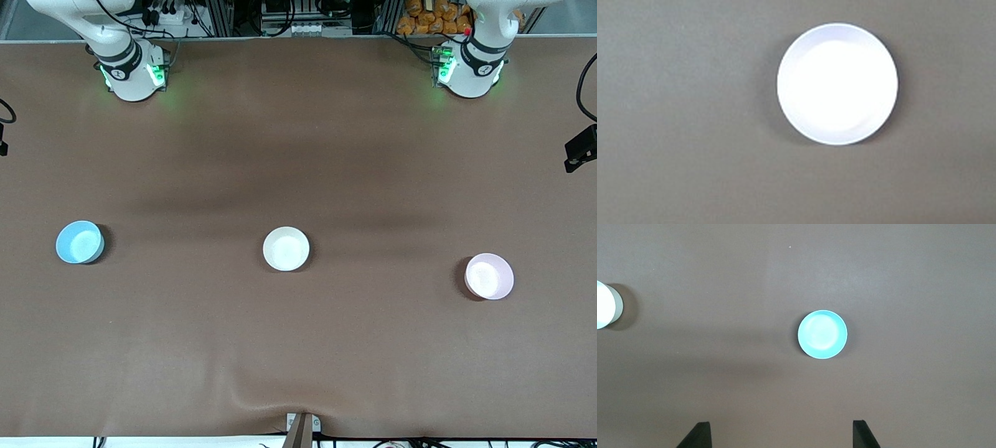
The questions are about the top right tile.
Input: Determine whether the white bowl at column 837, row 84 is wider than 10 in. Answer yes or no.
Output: No.
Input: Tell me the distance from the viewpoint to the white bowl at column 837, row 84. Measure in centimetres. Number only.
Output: 58.5
